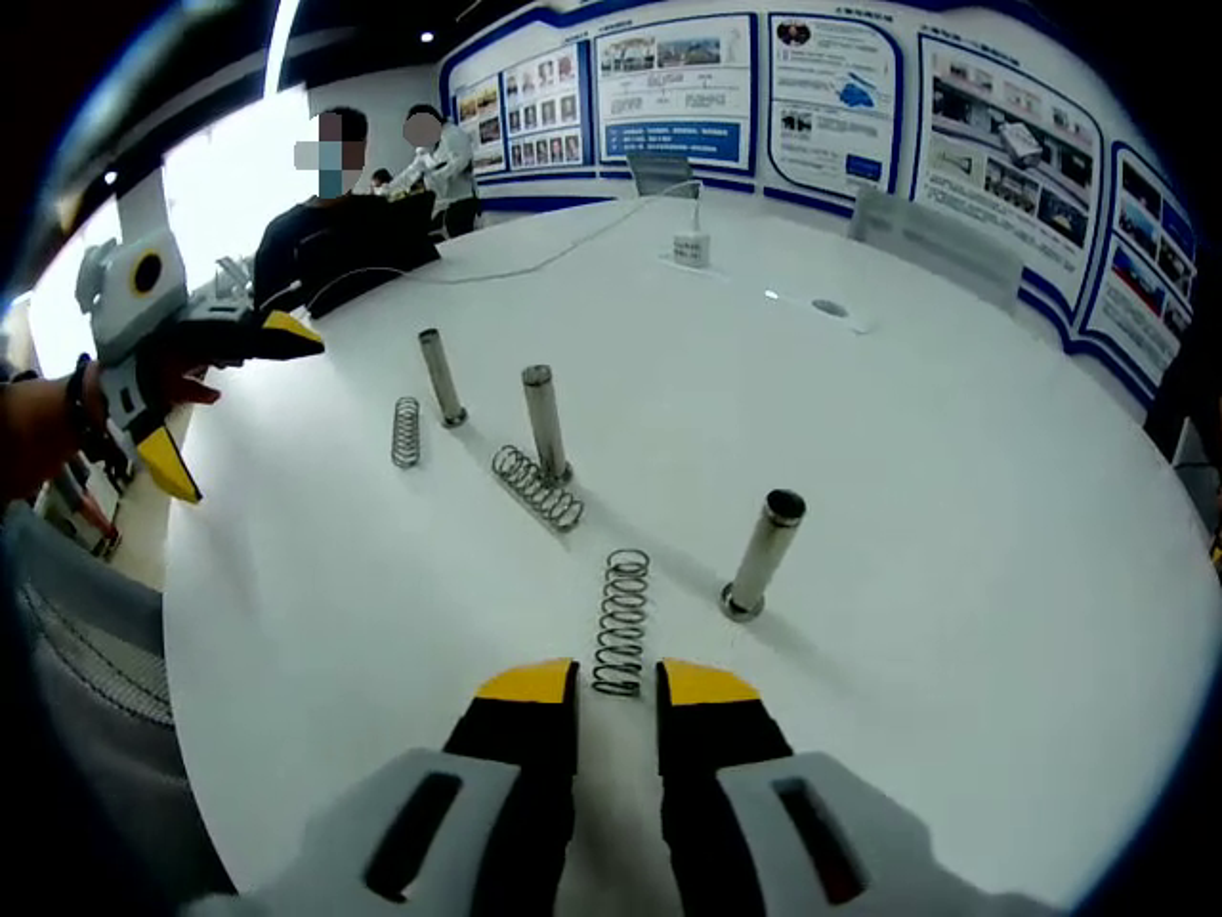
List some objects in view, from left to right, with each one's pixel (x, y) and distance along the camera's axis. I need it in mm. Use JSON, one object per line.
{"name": "laptop", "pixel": [337, 264], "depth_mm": 411}
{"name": "metal spring", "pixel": [405, 440], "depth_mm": 211}
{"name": "metal cylindrical rod", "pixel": [455, 413], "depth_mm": 216}
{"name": "black office chair", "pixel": [459, 218], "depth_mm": 1901}
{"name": "metal cylindrical rod", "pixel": [539, 390], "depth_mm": 147}
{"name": "metal spring", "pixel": [556, 507], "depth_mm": 175}
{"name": "metal spring", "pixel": [617, 671], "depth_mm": 123}
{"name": "gray mesh chair", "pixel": [653, 172], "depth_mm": 1535}
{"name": "white power adapter", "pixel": [692, 249], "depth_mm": 391}
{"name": "metal cylindrical rod", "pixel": [783, 512], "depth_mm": 97}

